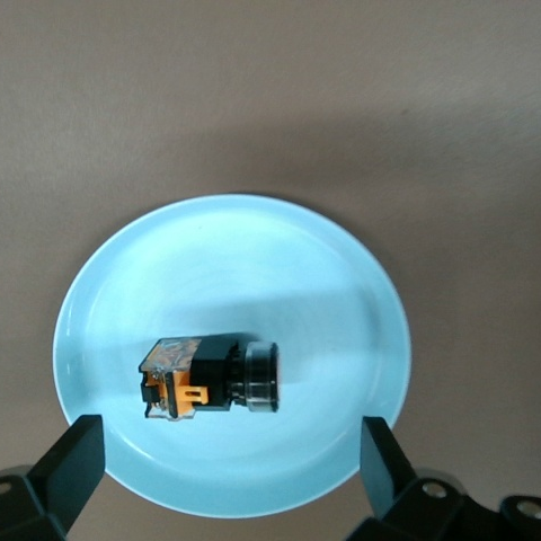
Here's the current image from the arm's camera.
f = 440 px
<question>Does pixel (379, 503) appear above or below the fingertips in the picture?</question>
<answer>Below</answer>
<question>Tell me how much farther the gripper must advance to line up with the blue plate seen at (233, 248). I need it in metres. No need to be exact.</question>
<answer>0.07m</answer>
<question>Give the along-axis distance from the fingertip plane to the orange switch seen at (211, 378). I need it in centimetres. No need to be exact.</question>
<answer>4cm</answer>
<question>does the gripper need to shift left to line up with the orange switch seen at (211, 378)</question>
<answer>Yes</answer>
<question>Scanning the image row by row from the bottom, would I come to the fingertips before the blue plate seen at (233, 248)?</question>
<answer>Yes</answer>
